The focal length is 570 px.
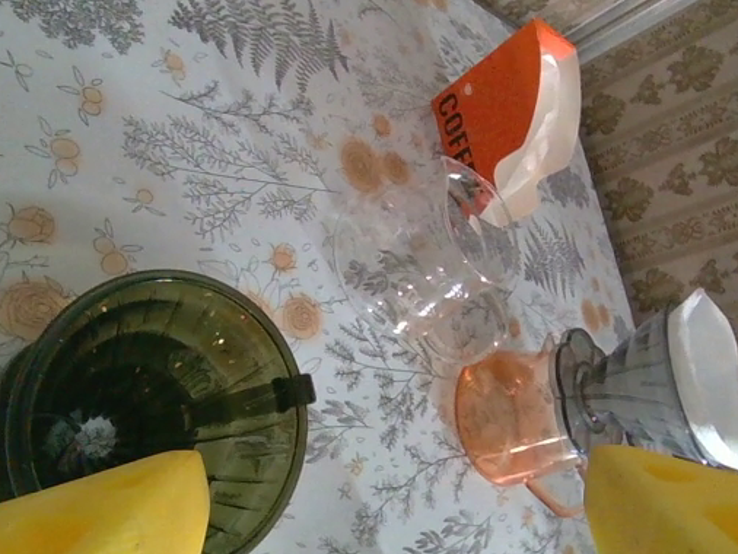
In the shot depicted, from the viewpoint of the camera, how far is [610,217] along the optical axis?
2.757 feet

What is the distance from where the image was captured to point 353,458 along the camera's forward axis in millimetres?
352

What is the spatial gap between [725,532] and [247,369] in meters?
0.20

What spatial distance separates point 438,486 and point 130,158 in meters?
0.29

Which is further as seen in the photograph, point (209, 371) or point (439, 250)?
point (439, 250)

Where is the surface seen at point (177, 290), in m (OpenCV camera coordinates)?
(-0.072, 0.005, 0.215)

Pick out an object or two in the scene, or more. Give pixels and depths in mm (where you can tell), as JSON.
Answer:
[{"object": "clear glass vessel", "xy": [425, 245]}, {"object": "white filter", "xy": [709, 379], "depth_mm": 319}, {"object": "dark green dripper", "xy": [148, 388], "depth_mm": 250}, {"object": "orange filter box", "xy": [503, 107], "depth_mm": 471}, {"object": "orange dripper", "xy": [512, 419], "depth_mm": 412}]

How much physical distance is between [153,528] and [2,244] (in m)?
0.22

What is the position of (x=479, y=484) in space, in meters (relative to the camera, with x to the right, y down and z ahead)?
(0.084, 0.157, 0.429)

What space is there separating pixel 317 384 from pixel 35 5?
0.833ft

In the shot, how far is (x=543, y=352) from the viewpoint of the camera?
0.40 metres

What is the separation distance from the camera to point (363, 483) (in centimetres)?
35.2

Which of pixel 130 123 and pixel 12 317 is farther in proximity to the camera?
pixel 130 123

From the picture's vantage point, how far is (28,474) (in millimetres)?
157

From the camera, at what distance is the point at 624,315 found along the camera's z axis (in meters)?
0.73

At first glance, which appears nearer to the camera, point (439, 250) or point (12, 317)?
point (12, 317)

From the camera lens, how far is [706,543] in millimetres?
60

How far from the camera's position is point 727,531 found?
0.224 feet
